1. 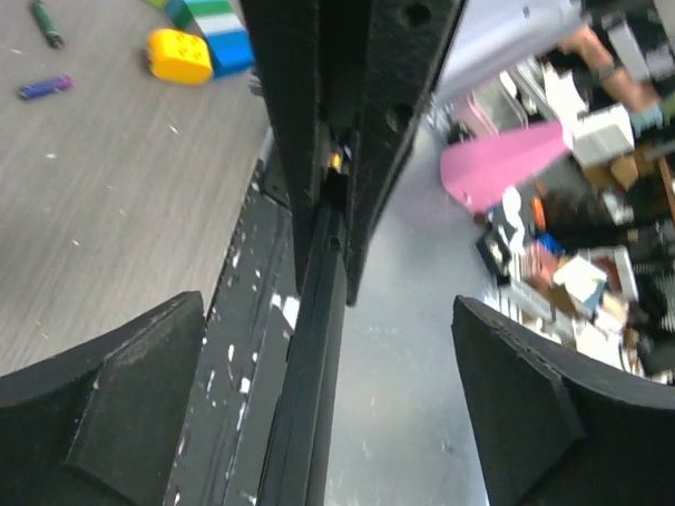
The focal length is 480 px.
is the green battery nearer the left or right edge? left
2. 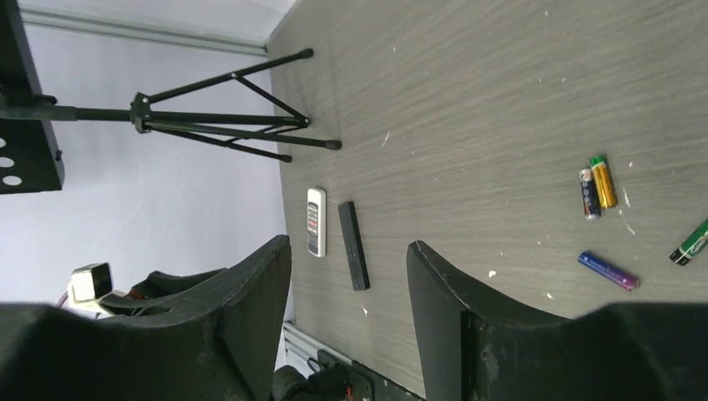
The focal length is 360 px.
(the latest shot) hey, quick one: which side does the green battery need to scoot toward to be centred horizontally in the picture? left
